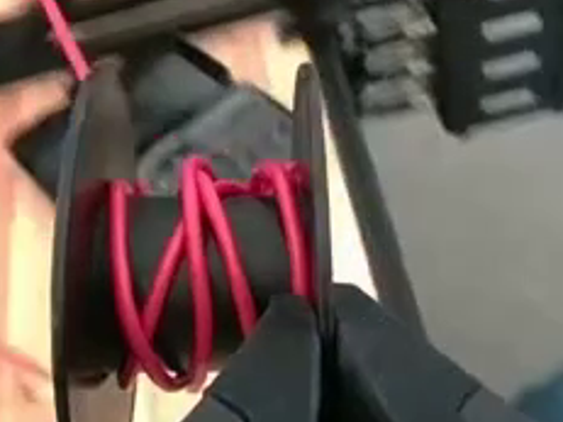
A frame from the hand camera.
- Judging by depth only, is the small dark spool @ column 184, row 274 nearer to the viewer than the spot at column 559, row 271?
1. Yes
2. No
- 1.
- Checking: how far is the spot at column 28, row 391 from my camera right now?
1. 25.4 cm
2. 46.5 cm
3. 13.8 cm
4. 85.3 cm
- 2.
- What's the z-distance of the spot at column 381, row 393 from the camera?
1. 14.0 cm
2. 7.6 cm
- 2.
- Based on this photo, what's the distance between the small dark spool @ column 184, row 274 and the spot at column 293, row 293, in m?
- 0.023 m
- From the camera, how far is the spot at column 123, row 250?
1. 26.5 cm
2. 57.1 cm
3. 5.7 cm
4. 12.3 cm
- 4.
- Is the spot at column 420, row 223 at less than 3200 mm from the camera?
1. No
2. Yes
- 2.
